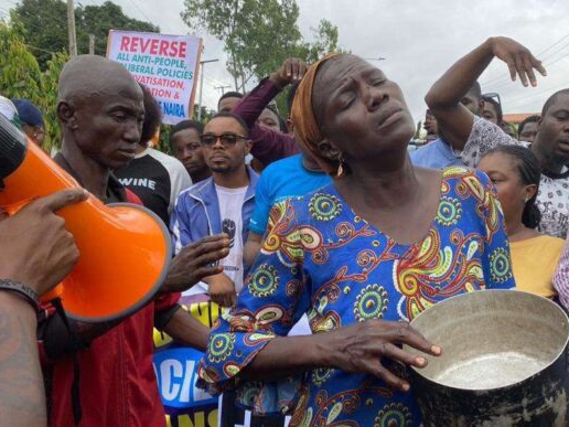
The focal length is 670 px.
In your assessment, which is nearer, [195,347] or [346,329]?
[346,329]

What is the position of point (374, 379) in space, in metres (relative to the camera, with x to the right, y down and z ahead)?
(0.22, 0.41, 1.64)

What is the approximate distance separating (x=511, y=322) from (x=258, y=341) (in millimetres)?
621

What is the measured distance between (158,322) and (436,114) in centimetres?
169

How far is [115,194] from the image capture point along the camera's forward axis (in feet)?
8.04

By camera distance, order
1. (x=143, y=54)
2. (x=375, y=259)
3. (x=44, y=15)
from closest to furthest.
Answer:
(x=375, y=259), (x=143, y=54), (x=44, y=15)

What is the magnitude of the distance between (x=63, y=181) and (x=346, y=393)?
0.83m

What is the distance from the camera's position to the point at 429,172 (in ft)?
6.27

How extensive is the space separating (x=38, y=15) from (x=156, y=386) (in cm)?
5473

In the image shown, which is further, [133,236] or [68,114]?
[68,114]

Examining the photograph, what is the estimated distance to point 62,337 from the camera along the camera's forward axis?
6.51 feet

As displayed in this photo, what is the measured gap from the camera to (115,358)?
221 cm

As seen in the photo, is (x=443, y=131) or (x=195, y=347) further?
(x=443, y=131)

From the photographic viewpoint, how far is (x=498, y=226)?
1.82m

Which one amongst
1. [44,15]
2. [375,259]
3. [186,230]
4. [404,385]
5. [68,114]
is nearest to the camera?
[404,385]

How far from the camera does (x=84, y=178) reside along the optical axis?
2.33m

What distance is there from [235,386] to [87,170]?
3.28ft

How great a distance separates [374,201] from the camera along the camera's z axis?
6.07 feet

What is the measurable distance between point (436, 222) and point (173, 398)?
2.22 metres

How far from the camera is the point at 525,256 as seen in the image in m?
3.10

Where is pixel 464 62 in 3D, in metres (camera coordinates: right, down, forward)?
(0.78, -0.66, 2.86)

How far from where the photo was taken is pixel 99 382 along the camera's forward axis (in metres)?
2.17

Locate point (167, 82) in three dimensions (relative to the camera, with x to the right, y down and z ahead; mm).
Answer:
(-1506, -1687, 8697)
